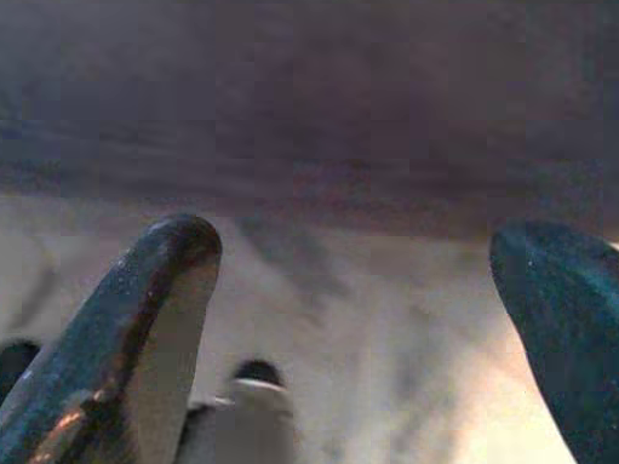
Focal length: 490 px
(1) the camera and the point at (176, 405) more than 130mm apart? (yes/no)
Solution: No
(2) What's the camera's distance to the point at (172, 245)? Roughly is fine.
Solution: About 82mm.
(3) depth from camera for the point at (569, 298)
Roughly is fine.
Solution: 77mm or so.
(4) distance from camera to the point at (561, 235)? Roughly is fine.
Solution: It's about 83mm away.
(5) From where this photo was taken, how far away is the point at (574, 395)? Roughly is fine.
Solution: It's about 75mm away.
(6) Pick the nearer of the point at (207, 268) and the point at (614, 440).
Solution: I'd say the point at (614, 440).
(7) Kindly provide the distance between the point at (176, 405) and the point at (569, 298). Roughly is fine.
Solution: ~64mm
